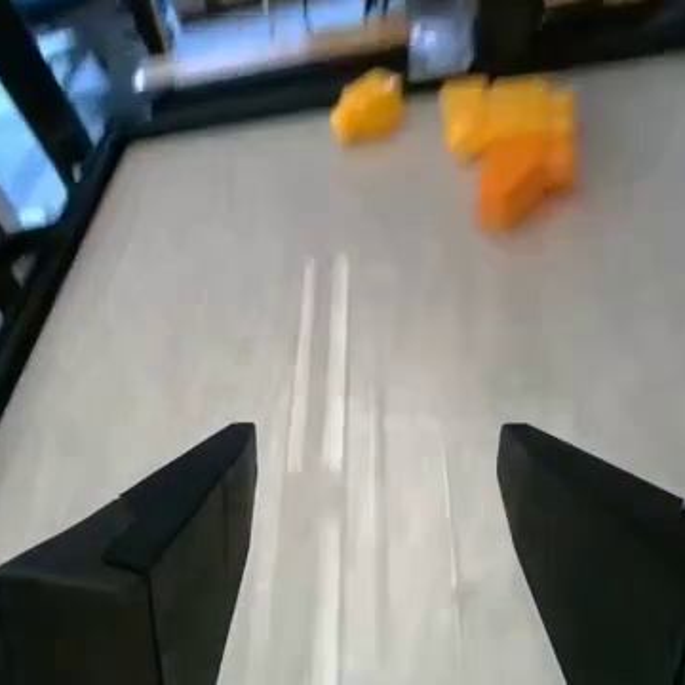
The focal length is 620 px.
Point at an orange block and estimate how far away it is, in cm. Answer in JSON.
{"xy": [516, 160], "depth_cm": 39.2}
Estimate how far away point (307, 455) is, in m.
0.330
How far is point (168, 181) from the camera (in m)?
0.531
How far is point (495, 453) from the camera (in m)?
0.305
